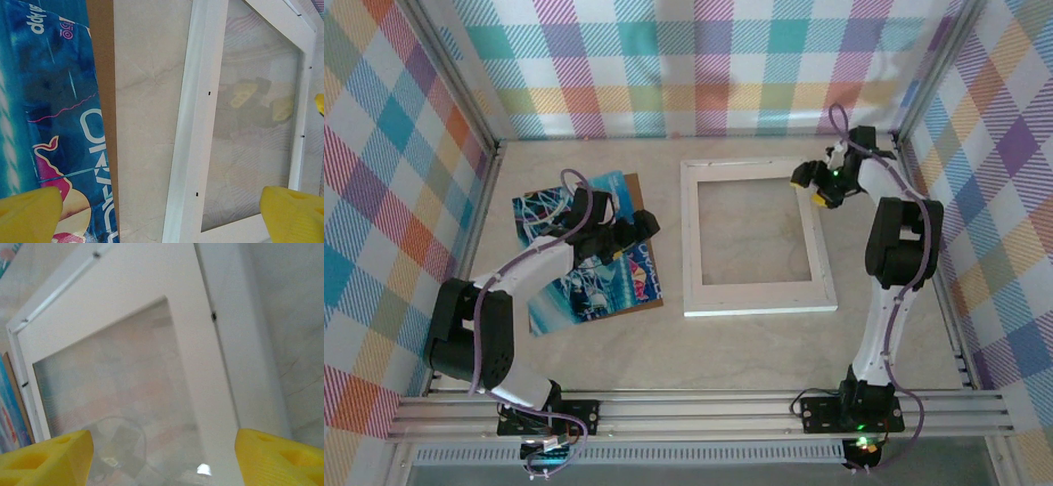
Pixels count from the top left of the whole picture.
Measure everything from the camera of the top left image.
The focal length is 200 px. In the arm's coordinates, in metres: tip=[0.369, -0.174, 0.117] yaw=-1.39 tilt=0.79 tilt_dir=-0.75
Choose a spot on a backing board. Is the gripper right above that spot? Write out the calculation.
Backing board: pixel (101, 76)
Going straight down, the gripper lands at: (89, 163)
Gap right in the image ≈ 0.010 m
Gap up in the image ≈ 0.074 m
Image right, in the arm's axes = (cos(yaw), sin(yaw)) = (cos(-1.39), sin(-1.39)) = (0.180, -0.984)
Image up, in the arm's axes = (-sin(yaw), cos(yaw)) = (0.984, 0.180)
Move = gap right × image right + gap up × image up = 0.010 × (0.180, -0.984) + 0.074 × (0.984, 0.180) = (0.075, 0.003) m
New position = tip + move = (0.369, -0.174) + (0.075, 0.003) = (0.444, -0.171) m
Length of the move = √(0.075² + 0.003²) = 0.075 m
Lined up (within 0.02 m)? 0.075 ≥ 0.02, so no
